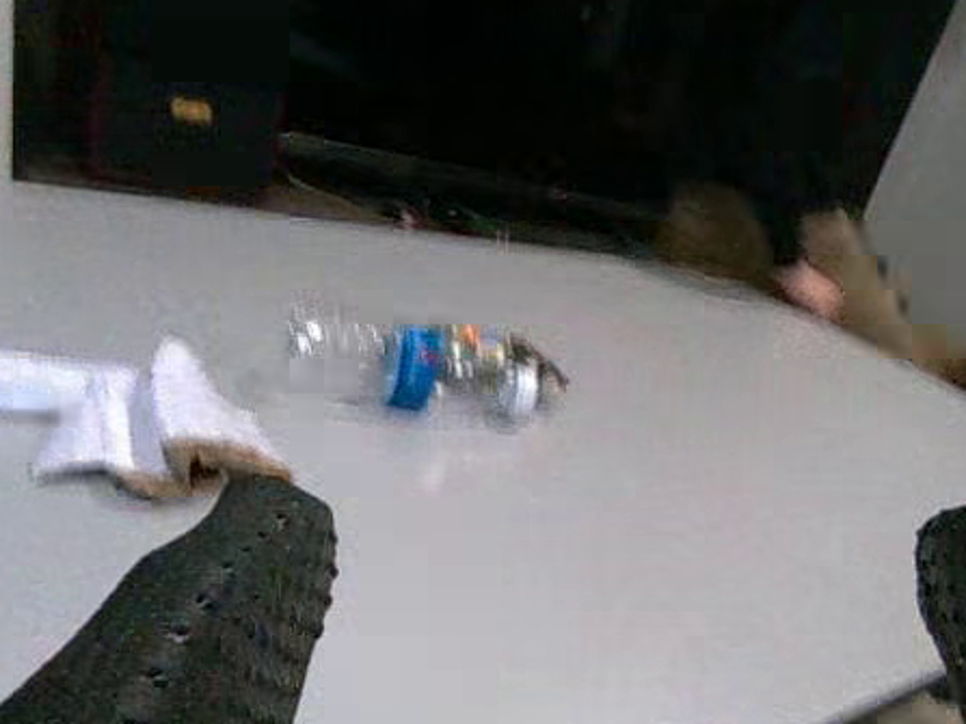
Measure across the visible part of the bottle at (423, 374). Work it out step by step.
Real size ≈ 5.0 cm
Endpoints: (419, 411), (430, 325)
Size in pixels = √((430 - 419)² + (411 - 325)²) = 87 px
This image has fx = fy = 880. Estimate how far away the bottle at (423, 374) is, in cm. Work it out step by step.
Distance = focal length × real size / size in pixels = 880 × 5.0 / 87 = 50.6 cm
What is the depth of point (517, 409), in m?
0.542
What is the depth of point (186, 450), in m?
0.385
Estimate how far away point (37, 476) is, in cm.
35.4
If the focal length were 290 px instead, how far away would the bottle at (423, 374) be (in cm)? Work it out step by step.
Distance = focal length × real size / size in pixels = 290 × 5.0 / 87 = 16.7 cm
